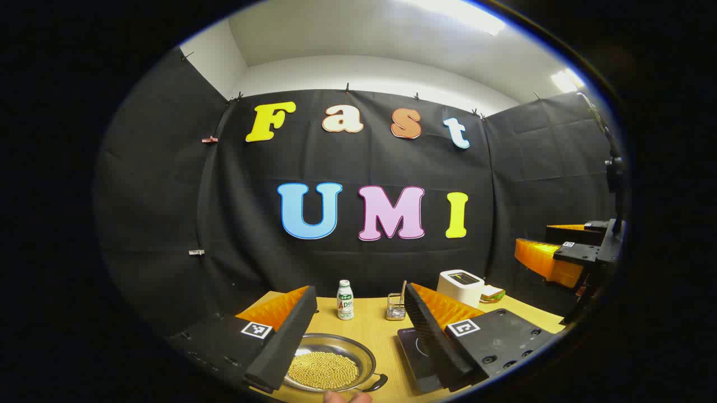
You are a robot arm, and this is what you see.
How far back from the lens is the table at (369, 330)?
49.0 centimetres
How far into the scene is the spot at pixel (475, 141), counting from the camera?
99.3 centimetres
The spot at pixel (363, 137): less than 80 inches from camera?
yes
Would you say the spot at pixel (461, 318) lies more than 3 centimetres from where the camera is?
yes
